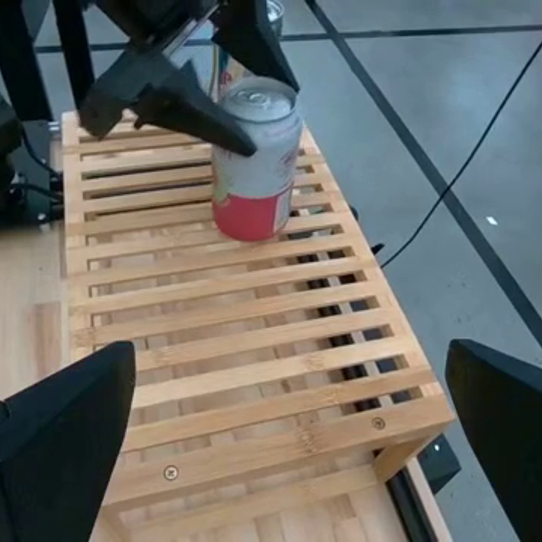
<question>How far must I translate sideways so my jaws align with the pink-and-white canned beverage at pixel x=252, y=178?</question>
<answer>left: 0.01 meters</answer>
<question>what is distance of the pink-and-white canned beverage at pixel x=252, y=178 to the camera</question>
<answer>0.36 meters</answer>
